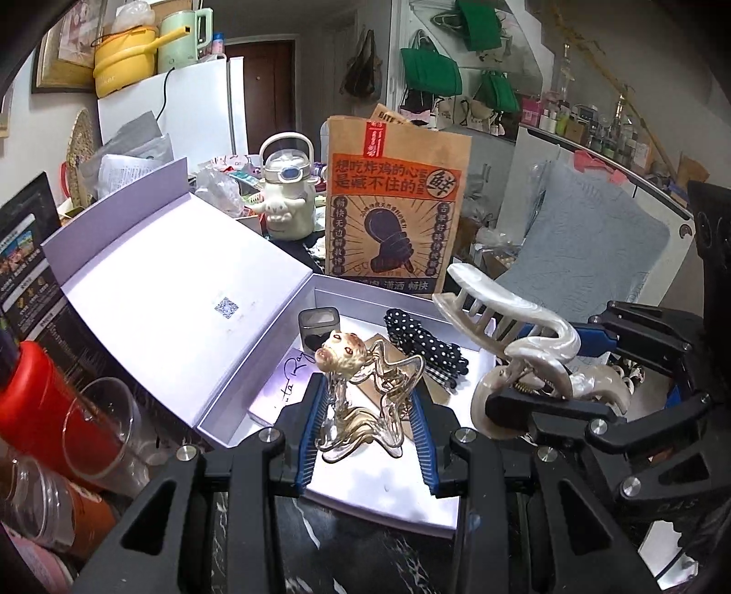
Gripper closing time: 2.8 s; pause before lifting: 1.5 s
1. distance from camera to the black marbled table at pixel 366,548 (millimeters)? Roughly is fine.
165 mm
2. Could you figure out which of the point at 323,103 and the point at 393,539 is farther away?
the point at 323,103
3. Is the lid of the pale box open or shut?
The lid of the box is open.
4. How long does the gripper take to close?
The gripper takes 2.8 s to close.
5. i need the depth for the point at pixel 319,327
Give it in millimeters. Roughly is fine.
288 mm
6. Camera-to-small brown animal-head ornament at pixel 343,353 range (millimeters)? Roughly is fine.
104 mm
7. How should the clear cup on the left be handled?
Grip it gently and keep it upright
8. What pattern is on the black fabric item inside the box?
White polka dots
